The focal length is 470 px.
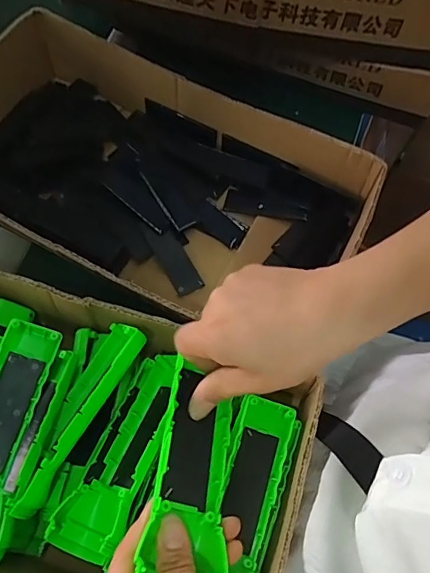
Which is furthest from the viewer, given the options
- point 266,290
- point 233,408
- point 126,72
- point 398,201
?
point 398,201

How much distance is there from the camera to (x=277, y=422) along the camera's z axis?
0.376m

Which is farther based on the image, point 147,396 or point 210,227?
point 210,227

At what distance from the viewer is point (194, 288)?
48.4 centimetres

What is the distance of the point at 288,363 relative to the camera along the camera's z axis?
0.853 feet

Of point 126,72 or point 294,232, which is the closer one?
point 294,232

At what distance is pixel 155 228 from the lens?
508mm

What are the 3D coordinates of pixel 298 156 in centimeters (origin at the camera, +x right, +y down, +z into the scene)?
(8.8, -13.4, 50.9)

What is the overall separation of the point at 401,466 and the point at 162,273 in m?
0.325

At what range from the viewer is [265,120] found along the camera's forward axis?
0.500m

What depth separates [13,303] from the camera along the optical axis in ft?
1.403

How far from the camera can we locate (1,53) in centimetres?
53.2

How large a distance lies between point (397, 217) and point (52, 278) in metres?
0.693

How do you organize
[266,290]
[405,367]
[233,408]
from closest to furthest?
[266,290] < [233,408] < [405,367]

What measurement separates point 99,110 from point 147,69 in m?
0.081

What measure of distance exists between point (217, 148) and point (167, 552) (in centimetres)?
43.2

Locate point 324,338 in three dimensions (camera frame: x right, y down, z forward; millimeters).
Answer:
(60, 29, 255)

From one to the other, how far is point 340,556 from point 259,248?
0.303m

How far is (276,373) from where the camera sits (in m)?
0.266

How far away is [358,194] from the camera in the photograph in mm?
503

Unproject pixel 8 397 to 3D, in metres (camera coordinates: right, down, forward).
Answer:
(-0.165, 0.090, 0.369)

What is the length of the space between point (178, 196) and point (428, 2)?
0.986 feet

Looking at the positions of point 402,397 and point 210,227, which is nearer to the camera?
point 402,397
